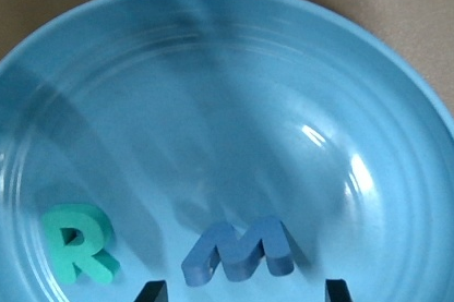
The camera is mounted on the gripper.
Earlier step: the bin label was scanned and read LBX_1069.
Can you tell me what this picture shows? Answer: A close view from above of a shiny blue round dish with two colourful letter shapes in it, and dark gripper tips at the bottom edge.
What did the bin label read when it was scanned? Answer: LBX_1069
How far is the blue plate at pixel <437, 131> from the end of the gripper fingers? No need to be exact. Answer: about 9 centimeters
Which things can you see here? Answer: A blue plate, a green letter R, a blue letter M, a brownish surface and two dark gripper tips.
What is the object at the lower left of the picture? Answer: It is a green letter R.
